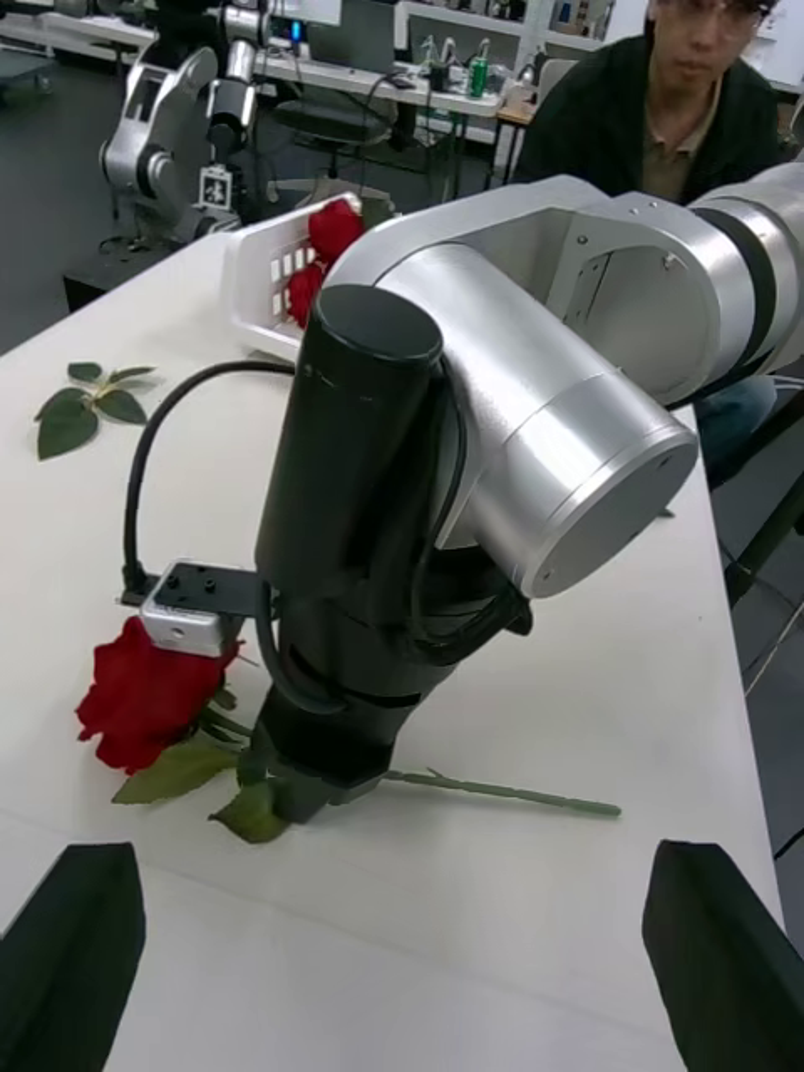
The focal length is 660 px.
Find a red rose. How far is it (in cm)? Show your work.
Pixel: (134, 697)
Endpoints: (93, 683), (198, 713)
Size in the image = √((198 − 93)² + (713 − 683)²) = 109 px
True size ≈ 5.6 cm
Distance = focal length × true size / size in the image = 660 × 5.6 / 109 = 33.9 cm
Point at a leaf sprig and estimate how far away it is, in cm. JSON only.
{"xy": [67, 419], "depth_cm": 58.9}
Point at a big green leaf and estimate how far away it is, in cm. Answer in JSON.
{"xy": [183, 767], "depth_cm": 34.3}
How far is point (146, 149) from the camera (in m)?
1.812
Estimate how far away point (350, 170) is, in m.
3.585
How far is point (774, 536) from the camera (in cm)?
110.7
